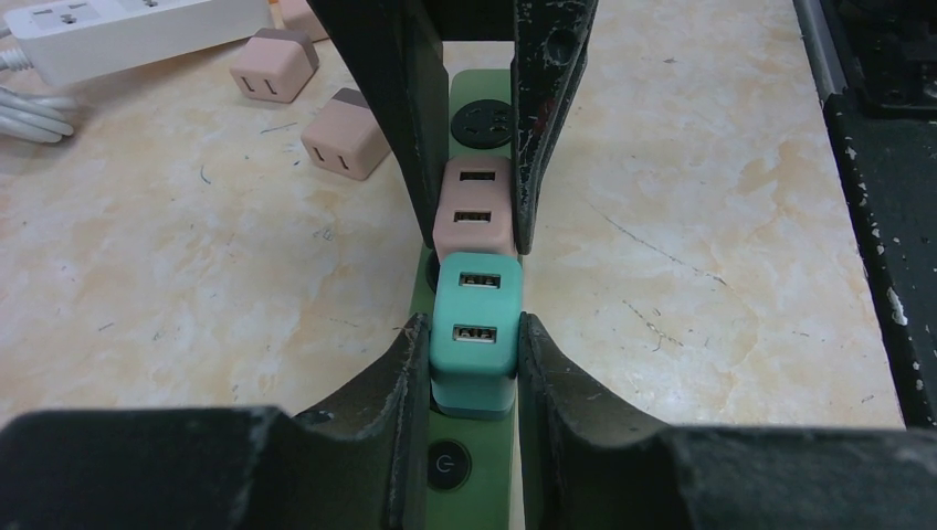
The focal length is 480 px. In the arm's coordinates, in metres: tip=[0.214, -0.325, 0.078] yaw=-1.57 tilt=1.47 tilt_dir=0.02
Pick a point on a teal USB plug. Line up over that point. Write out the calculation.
Teal USB plug: at (476, 314)
Going straight down, the gripper lands at: (476, 326)
Gap right in the picture ≈ 0.001 m
Gap up in the picture ≈ -0.002 m
Picture right, in the arm's axes = (cos(yaw), sin(yaw)) = (cos(-1.57), sin(-1.57)) = (0.001, -1.000)
Picture up, in the arm's axes = (-sin(yaw), cos(yaw)) = (1.000, 0.001)
Move = gap right · picture right + gap up · picture up = 0.001 · (0.001, -1.000) + (-0.002) · (1.000, 0.001) = (-0.002, -0.001) m
New position = tip + move = (0.214, -0.325) + (-0.002, -0.001) = (0.212, -0.326) m
Distance to move = √((-0.002)² + (-0.001)²) = 0.002 m
Already lined up (within 0.02 m)? 0.002 < 0.02, so yes
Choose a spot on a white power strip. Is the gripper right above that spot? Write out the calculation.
White power strip: at (86, 39)
Going straight down, the gripper lands at: (476, 326)
Gap right in the picture ≈ -0.253 m
Gap up in the picture ≈ 0.221 m
Picture right, in the arm's axes = (cos(yaw), sin(yaw)) = (cos(-1.57), sin(-1.57)) = (0.001, -1.000)
Picture up, in the arm's axes = (-sin(yaw), cos(yaw)) = (1.000, 0.001)
Move = gap right · picture right + gap up · picture up = -0.253 · (0.001, -1.000) + 0.221 · (1.000, 0.001) = (0.221, 0.253) m
New position = tip + move = (0.214, -0.325) + (0.221, 0.253) = (0.435, -0.072) m
Distance to move = √(0.221² + 0.253²) = 0.336 m
Lined up (within 0.02 m)? 0.336 ≥ 0.02, so no
